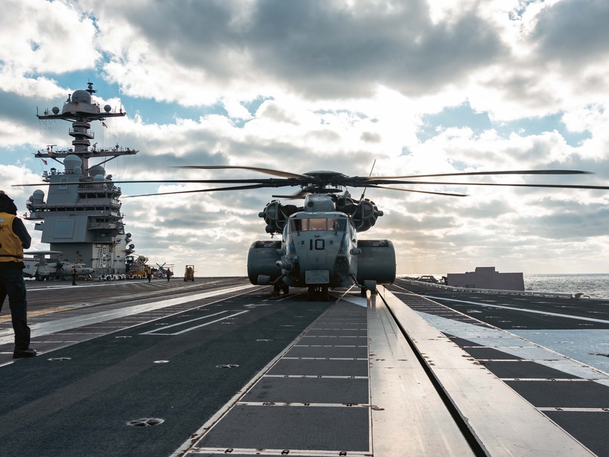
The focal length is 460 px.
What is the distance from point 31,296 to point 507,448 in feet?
101

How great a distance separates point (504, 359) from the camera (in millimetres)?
7347

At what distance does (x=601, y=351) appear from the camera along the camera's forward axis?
8.19 meters

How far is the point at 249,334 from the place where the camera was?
10372mm

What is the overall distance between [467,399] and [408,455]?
1.69m

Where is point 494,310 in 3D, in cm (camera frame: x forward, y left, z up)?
(1681, -684, -296)

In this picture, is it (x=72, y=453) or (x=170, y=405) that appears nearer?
(x=72, y=453)

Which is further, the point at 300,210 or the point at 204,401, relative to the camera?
the point at 300,210

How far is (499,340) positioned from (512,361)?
7.72ft

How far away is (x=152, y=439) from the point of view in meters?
3.84

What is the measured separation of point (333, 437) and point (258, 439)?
24.2 inches

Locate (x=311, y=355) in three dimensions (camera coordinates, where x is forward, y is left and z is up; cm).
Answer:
(762, -11, -210)

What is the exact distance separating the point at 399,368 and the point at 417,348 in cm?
158

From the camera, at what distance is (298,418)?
432 cm

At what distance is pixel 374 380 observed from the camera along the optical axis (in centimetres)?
580

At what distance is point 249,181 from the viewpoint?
18.6 m

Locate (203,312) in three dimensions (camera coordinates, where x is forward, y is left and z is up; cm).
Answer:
(1609, 351, -291)

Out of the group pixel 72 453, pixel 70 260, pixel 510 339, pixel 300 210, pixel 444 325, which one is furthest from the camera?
pixel 70 260

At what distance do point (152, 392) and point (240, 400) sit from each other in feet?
4.04

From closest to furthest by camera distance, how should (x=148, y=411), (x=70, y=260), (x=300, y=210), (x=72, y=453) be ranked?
(x=72, y=453)
(x=148, y=411)
(x=300, y=210)
(x=70, y=260)

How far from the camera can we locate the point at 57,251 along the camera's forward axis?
7023 centimetres

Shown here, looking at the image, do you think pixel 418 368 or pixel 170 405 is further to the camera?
pixel 418 368

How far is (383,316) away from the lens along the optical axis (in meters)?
14.2
